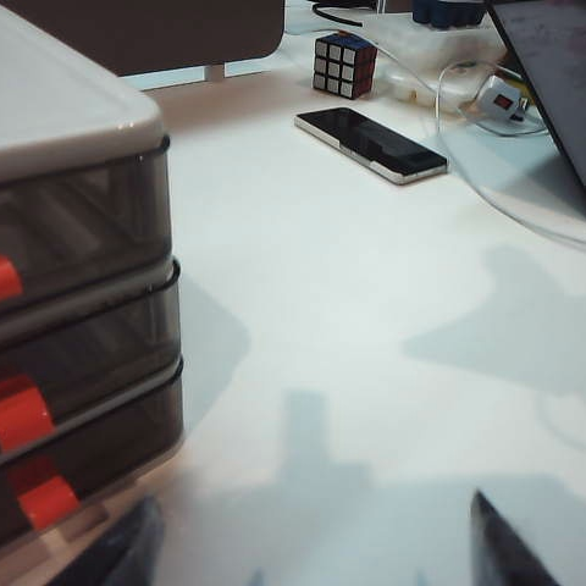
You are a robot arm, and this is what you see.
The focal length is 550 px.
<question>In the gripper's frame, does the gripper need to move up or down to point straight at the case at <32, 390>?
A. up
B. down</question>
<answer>B</answer>
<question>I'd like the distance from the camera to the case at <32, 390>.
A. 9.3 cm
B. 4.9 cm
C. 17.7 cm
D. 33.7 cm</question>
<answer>C</answer>
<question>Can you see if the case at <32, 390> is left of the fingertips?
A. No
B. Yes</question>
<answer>B</answer>
